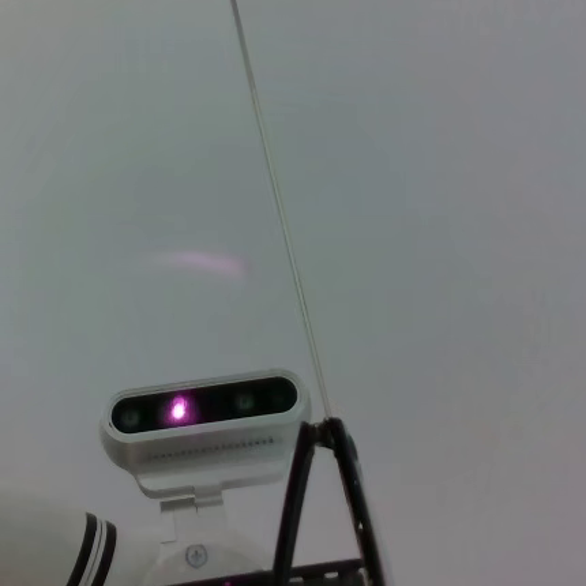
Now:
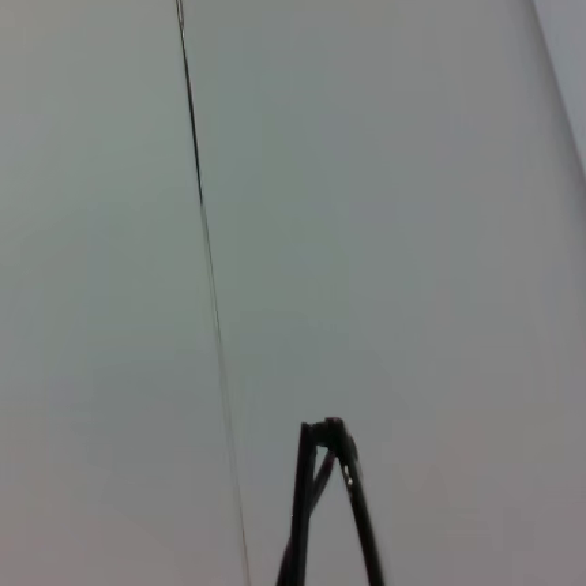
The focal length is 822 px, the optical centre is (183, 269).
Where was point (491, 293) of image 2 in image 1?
[553, 14]
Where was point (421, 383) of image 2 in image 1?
[479, 125]
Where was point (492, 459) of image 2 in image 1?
[556, 194]
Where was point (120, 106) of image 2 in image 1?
out of view
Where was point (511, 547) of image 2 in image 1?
[576, 277]
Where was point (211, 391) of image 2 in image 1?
[258, 164]
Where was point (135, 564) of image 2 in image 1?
[203, 338]
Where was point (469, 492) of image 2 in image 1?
[532, 230]
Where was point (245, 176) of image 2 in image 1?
out of view
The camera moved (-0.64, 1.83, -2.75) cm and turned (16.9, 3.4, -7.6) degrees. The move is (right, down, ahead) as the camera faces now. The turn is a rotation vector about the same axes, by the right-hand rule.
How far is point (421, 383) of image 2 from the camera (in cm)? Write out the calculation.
In image 1: (479, 125)
Lens distortion: small
Corrected for the turn = (479, 125) rotated by (-16.9, -3.4, 7.6) degrees = (425, 406)
Shift in y = 406 - 383 = 23 px
Pixels from centre = 406 - 269 = 137 px
Depth = (focal length * move down - pixels from centre * move ahead) / shift = (822 * 1.83 - 137 * (-2.75)) / 23 = (1504.26 - (-376.75)) / 23 = 1881.01 / 23 = 81.8 cm
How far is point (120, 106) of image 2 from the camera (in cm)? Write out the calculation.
In image 1: out of view, so can't triangulate
Estimated depth ~ 90.6 cm
